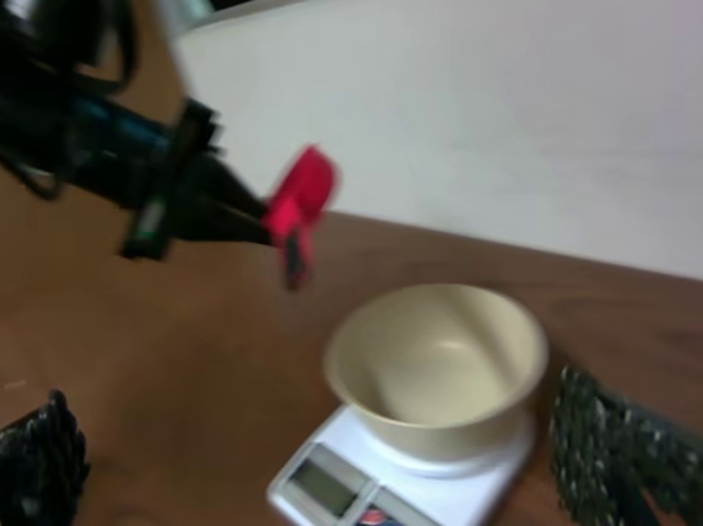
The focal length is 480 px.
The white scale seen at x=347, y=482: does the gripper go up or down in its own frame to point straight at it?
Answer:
down
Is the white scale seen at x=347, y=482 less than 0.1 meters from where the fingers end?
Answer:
nope
